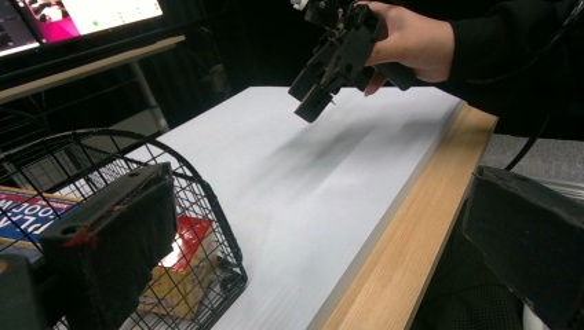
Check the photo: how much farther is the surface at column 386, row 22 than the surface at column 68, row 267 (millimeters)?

260 mm

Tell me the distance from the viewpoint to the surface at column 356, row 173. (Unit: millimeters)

346 mm

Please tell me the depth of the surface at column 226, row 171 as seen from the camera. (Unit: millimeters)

421 mm

